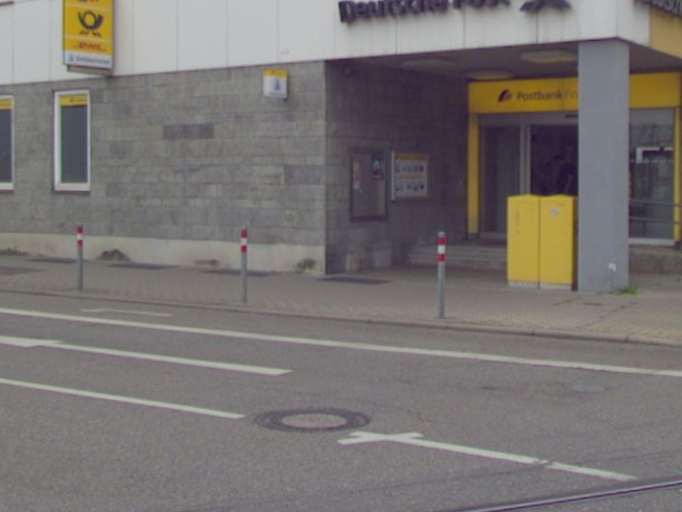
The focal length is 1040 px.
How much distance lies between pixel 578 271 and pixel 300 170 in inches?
193

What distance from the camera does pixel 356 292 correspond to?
1479 centimetres

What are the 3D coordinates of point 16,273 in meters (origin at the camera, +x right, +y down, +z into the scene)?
(-5.71, 0.28, 18.48)

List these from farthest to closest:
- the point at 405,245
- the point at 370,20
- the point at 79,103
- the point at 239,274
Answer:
the point at 79,103 → the point at 405,245 → the point at 239,274 → the point at 370,20

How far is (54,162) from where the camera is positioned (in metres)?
20.5

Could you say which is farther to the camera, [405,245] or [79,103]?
[79,103]

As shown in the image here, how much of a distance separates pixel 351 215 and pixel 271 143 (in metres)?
1.78

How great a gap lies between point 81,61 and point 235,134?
3.33 metres

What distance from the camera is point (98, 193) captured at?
64.9ft

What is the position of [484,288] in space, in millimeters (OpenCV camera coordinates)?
(2068, 451, 15057)

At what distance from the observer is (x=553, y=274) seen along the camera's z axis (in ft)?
48.3

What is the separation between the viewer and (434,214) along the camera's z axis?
19.6m

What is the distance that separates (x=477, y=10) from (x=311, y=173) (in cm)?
378

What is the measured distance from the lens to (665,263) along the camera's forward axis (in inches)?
658

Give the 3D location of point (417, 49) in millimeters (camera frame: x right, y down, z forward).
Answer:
(1162, -3017, 15516)

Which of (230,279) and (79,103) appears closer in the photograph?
(230,279)

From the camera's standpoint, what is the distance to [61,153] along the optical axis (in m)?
20.5

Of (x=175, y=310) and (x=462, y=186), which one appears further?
(x=462, y=186)

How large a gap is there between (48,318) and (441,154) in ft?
30.4

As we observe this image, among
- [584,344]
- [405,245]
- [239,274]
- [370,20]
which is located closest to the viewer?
[584,344]

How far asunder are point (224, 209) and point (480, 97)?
577cm

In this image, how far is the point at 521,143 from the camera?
22879 millimetres

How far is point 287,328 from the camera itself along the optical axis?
11.5 m
